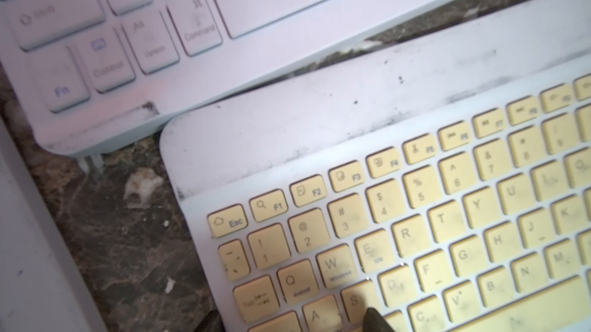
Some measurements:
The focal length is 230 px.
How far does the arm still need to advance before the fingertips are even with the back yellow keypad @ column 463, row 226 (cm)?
about 1.9 centimeters
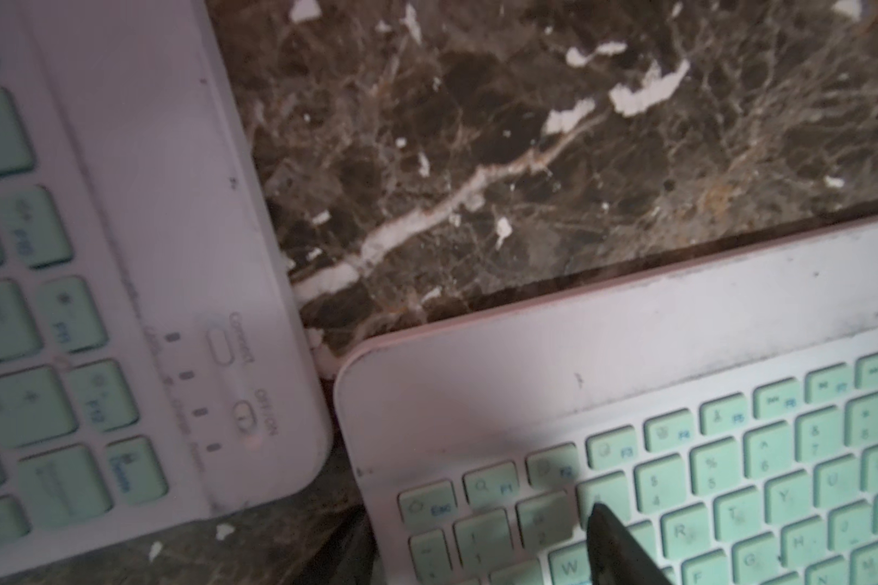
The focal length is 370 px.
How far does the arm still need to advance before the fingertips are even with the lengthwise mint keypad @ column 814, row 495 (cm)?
about 1.0 centimeters
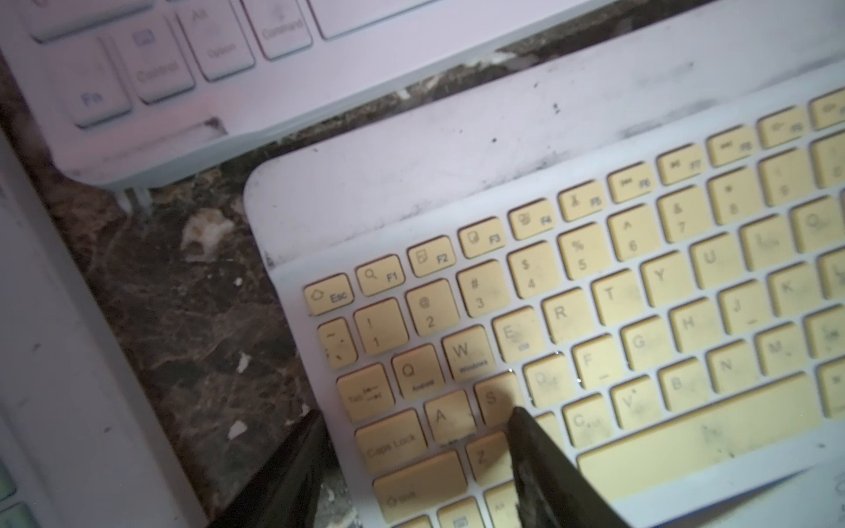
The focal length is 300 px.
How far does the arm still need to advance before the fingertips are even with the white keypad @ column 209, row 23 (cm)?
about 3.7 centimeters
